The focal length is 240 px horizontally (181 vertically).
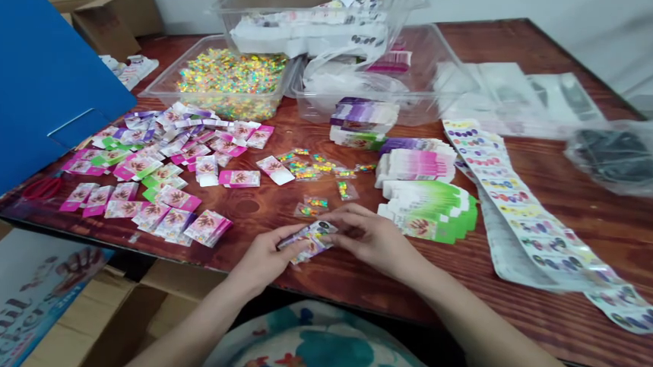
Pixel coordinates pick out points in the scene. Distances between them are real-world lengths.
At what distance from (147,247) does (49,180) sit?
0.367 metres

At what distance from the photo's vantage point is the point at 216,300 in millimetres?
280

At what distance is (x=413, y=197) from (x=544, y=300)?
0.205 m

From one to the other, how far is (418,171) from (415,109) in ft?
0.787

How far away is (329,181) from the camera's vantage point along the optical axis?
48.8 centimetres

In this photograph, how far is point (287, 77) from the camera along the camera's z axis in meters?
0.497

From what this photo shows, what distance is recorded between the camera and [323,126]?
1.917ft

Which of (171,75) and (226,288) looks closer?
(226,288)

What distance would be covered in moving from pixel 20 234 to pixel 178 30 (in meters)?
1.352

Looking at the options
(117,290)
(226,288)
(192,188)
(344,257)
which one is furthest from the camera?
(117,290)

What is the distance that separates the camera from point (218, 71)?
55.3 centimetres

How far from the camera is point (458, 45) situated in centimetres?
81.5

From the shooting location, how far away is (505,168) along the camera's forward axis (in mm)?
528

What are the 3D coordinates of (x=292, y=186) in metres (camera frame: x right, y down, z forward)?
(-0.068, 0.008, 0.477)

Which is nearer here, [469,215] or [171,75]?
[469,215]

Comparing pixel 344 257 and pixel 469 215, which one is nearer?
pixel 344 257

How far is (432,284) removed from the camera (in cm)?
32.2

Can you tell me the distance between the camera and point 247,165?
0.497 m

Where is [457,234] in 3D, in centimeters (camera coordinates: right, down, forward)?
(18.3, 9.4, 45.5)

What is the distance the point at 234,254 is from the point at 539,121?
71.5cm

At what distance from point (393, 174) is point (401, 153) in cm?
5.7

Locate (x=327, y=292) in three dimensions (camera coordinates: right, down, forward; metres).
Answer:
(-0.007, 0.201, 0.390)

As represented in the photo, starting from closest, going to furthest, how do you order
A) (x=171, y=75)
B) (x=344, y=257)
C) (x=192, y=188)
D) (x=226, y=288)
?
(x=226, y=288) → (x=344, y=257) → (x=192, y=188) → (x=171, y=75)
